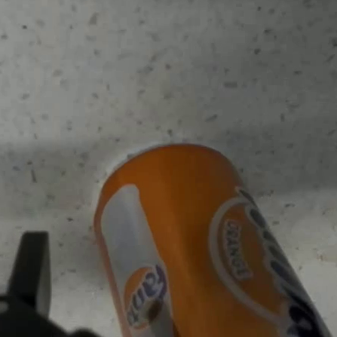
### How far is the orange can near (187, 261) from where the picture was taken? Tell me briefly.
About 158mm.

### How far is the spot at (67, 190) from where the picture was taken? Tell me briefly.
About 199mm.

### How far is the spot at (235, 108) from where the picture was taken? Tell me briefly.
About 195mm.

### How far is the spot at (102, 322) from where the picture was taken? Tell me briefly.
About 261mm.

### How far is the spot at (141, 46) from where the picture was taken? Tell me briefly.
About 169mm.

